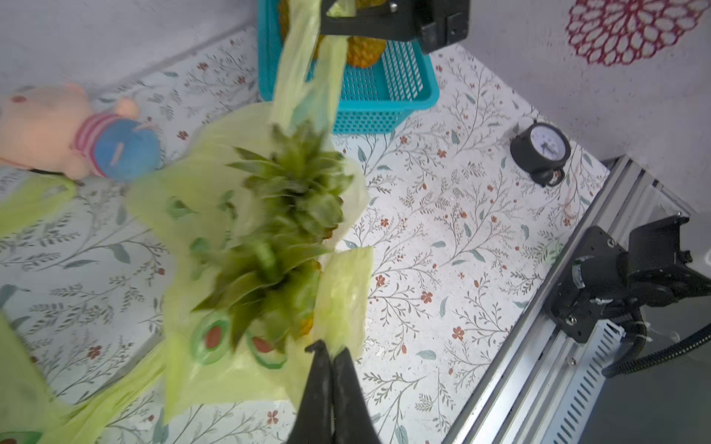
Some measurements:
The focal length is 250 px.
Which is the far one, the spot at x=50, y=353 or the spot at x=568, y=148?
Answer:
The spot at x=568, y=148
What depth would a depth sensor at the camera report for the spot at x=473, y=351?
Answer:
About 353 mm
Nearer to camera: the spot at x=112, y=193, or the spot at x=184, y=24?
Answer:
The spot at x=112, y=193
The spot at x=387, y=193 is less than 500 mm from camera, true? (yes/no)
Answer:
Yes
What depth would a depth sensor at the camera report for the spot at x=202, y=22?
Answer:
About 471 mm
Between the spot at x=568, y=148 and the spot at x=184, y=24, how far is it?
Answer:
About 727 mm
Taking depth into account, what's the distance between the spot at x=387, y=193 and the spot at x=202, y=22?
Answer:
About 463 mm
